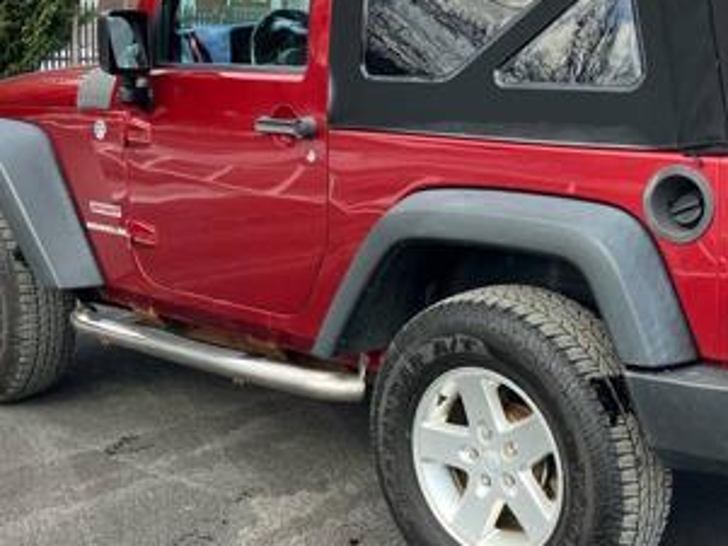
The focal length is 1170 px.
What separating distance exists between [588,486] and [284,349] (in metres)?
1.41

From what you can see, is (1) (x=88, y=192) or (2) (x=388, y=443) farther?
(1) (x=88, y=192)

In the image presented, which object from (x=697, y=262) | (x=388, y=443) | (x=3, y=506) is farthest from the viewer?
(x=3, y=506)

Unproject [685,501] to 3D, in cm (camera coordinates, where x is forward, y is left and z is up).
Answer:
(395, -111, -79)

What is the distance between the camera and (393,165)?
3365mm

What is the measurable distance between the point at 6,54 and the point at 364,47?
20512 mm

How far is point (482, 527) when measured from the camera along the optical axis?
3.20m

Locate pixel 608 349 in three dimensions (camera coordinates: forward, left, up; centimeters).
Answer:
(290, -61, -19)

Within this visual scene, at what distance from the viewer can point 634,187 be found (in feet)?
9.27

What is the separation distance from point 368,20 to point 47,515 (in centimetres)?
192

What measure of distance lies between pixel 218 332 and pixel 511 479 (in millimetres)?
1526

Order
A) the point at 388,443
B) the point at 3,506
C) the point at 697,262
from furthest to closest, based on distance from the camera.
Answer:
the point at 3,506 → the point at 388,443 → the point at 697,262

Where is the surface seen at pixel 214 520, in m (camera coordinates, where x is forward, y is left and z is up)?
(3.90, 0.48, -0.80)

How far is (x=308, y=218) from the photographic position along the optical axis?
3653mm

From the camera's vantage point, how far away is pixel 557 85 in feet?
9.87

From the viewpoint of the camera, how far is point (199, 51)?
4.16 metres

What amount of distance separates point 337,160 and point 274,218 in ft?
1.20

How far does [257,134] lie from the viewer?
3777 mm

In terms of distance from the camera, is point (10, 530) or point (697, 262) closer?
point (697, 262)

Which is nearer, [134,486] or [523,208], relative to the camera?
[523,208]

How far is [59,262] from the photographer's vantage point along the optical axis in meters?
4.61

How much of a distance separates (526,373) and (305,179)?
1.06 m

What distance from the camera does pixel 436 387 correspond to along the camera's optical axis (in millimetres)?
3221
